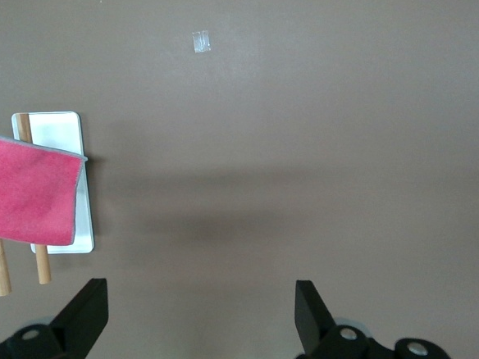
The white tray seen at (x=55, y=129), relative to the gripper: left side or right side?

left

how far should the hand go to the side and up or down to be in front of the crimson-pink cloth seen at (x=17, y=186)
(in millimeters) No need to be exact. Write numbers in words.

two hundred fifty-one millimetres left / fifteen millimetres up

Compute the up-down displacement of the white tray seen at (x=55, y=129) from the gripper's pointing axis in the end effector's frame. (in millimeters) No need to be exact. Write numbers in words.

ninety millimetres up

